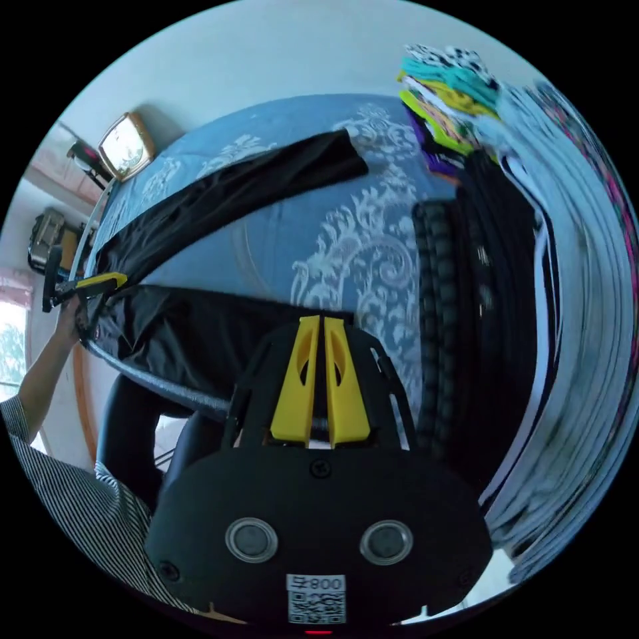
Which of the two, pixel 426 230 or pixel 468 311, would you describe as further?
pixel 426 230

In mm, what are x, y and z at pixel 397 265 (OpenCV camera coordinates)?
(149, -119, 344)

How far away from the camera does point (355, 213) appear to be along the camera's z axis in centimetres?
36.6

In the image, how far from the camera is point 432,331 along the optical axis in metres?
0.267

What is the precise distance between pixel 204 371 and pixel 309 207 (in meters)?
0.435

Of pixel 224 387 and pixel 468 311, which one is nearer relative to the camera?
pixel 468 311

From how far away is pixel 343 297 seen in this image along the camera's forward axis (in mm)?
350

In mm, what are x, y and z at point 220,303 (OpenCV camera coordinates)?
(-228, -50, 381)

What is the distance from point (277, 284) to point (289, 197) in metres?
0.232

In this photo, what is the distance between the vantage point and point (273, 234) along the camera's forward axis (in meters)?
0.387

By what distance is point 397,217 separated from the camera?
0.353m

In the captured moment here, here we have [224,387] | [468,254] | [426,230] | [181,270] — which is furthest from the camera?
[181,270]

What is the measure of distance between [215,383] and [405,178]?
65.4cm

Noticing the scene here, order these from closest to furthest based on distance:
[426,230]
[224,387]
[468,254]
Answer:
[468,254] < [426,230] < [224,387]

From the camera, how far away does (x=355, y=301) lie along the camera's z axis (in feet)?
1.136

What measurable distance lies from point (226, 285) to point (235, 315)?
80mm

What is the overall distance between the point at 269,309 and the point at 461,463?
1.408 feet

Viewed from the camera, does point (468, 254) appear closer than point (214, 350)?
Yes

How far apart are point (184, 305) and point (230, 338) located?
0.176 meters

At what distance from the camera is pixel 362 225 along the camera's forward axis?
362mm

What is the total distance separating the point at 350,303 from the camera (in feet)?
1.138

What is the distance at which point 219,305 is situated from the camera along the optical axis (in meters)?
0.380

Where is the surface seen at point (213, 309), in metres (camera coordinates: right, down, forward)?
(-0.245, -0.037, 0.381)
